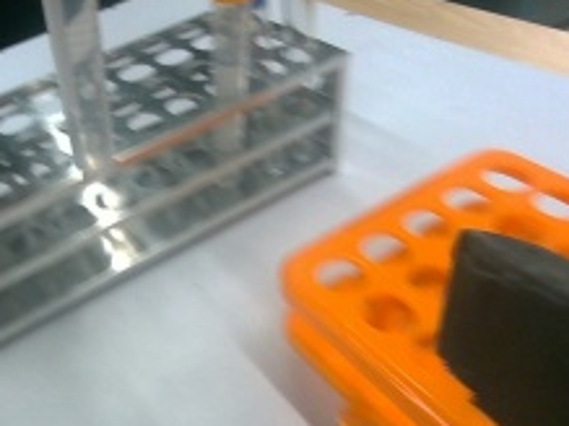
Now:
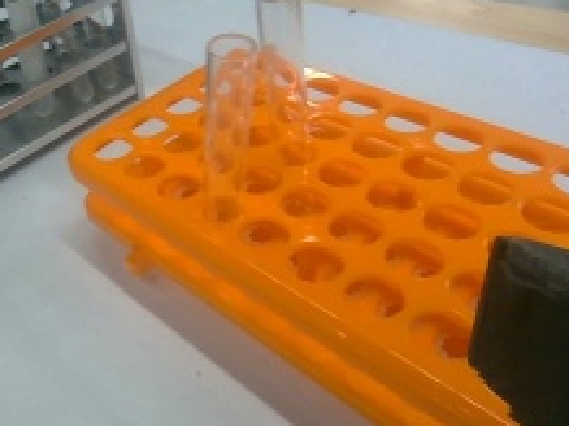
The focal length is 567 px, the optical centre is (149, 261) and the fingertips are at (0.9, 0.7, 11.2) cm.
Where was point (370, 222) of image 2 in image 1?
out of view
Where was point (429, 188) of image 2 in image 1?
out of view
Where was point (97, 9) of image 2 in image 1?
[312, 76]
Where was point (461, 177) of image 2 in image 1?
out of view
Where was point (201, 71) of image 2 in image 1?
[449, 178]
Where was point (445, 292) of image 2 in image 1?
out of view
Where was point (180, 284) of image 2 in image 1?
out of view
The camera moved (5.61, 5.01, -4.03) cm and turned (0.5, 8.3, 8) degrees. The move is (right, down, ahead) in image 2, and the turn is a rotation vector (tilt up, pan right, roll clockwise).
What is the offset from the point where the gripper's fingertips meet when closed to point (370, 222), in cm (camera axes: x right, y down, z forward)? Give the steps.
Match in image 1: out of view, so can't triangulate
Estimated depth ≈ 20.0 cm
Right of the camera = (x − centre x) × depth / focal length = (370 − 149) × 20.0 / 567 = 7.8 cm
Down from the camera = (y − centre y) × depth / focal length = (222 − 261) × 20.0 / 567 = -1.4 cm
From the fingertips = (right, down, depth) − fingertips = (7.8, -1.4, 20.0) − (0.9, 0.7, 11.2) = (6.9, -2.1, 8.8) cm
Between the fingers? no
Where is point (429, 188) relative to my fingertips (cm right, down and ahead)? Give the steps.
Match in image 1: out of view, so can't triangulate
Estimated depth ≈ 20.6 cm
Right of the camera = (x − centre x) × depth / focal length = (429 − 149) × 20.6 / 567 = 10.2 cm
Down from the camera = (y − centre y) × depth / focal length = (188 − 261) × 20.6 / 567 = -2.7 cm
From the fingertips = (right, down, depth) − fingertips = (10.2, -2.7, 20.6) − (0.9, 0.7, 11.2) = (9.3, -3.4, 9.4) cm
Between the fingers? no
